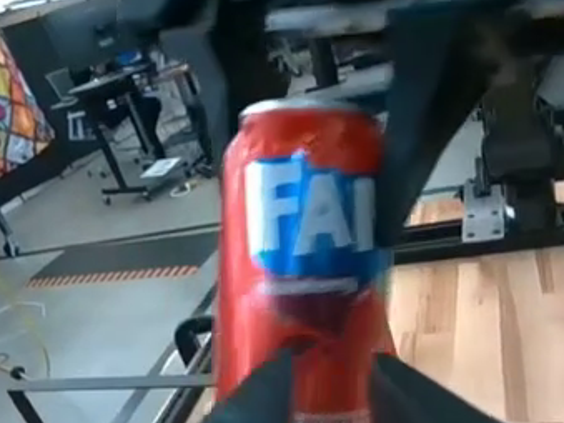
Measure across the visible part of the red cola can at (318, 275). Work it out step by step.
True size ≈ 5.8 cm
Edges: (220, 275), (383, 275)
Size in the image = 383 - 220 = 163 px
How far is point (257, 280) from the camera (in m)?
0.182
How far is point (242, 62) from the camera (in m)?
0.220
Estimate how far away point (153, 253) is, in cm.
331.6
